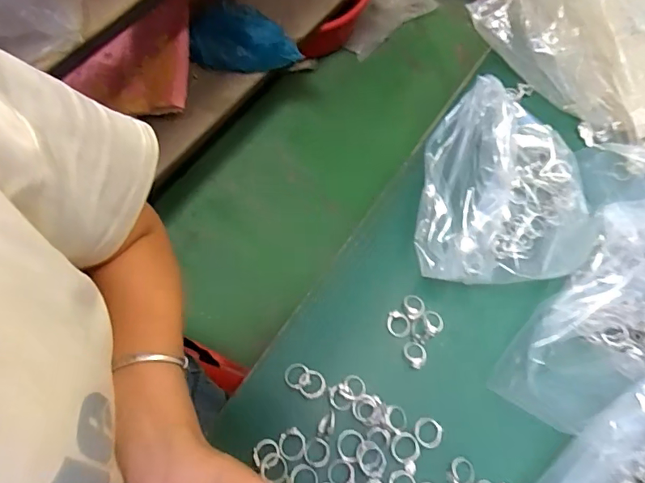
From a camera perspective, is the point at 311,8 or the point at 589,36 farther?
the point at 311,8

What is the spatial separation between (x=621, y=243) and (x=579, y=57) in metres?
0.228

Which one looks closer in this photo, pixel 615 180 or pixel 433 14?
pixel 615 180

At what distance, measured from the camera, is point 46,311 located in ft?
0.765

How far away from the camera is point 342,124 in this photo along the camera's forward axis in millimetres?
1411

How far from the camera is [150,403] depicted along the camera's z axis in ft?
1.037

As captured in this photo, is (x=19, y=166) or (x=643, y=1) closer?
(x=19, y=166)

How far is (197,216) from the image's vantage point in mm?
1251

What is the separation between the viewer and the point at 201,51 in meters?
1.201

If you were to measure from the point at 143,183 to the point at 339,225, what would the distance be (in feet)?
3.271

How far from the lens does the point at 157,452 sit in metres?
0.297

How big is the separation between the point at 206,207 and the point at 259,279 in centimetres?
24.3

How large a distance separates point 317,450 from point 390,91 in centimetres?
127.2

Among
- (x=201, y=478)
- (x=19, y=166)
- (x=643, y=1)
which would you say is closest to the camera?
(x=19, y=166)

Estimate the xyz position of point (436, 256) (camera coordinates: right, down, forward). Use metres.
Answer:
(0.101, 0.013, 0.418)

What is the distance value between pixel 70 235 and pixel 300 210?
3.465 feet

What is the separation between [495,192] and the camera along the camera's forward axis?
38.8 centimetres

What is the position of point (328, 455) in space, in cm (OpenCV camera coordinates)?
(0.5, 17.0, 37.6)

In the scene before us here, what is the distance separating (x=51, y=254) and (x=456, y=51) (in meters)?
1.522

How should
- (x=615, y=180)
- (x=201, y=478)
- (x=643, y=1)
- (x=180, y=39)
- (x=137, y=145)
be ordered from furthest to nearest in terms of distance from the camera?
(x=180, y=39), (x=643, y=1), (x=615, y=180), (x=137, y=145), (x=201, y=478)

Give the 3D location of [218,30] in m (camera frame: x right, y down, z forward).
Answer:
(-0.247, -0.500, 1.108)

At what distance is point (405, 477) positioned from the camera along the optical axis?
1.238ft

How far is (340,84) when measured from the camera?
4.719ft
